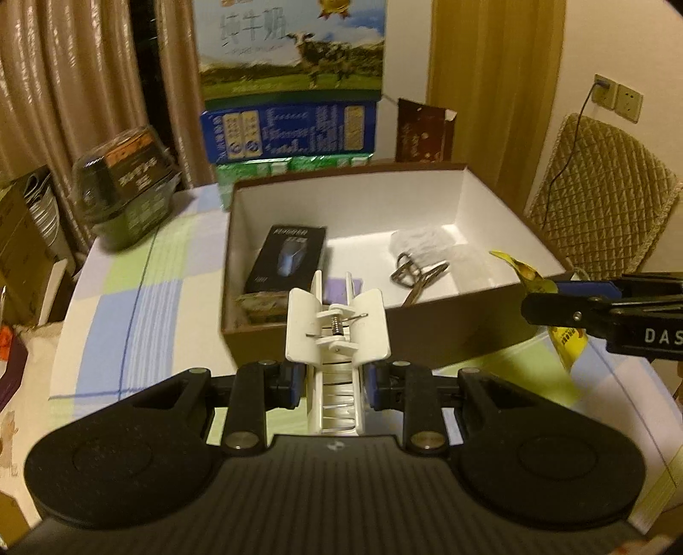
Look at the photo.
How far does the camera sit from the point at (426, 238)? 17.8 inches
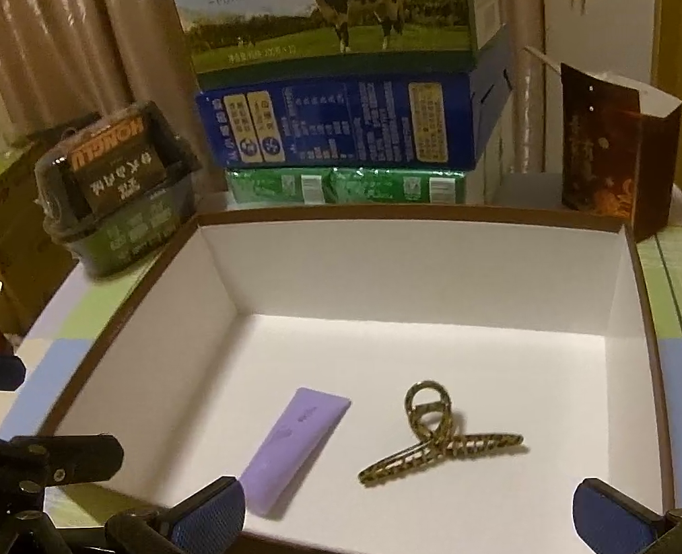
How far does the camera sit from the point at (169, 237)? 25.4 inches
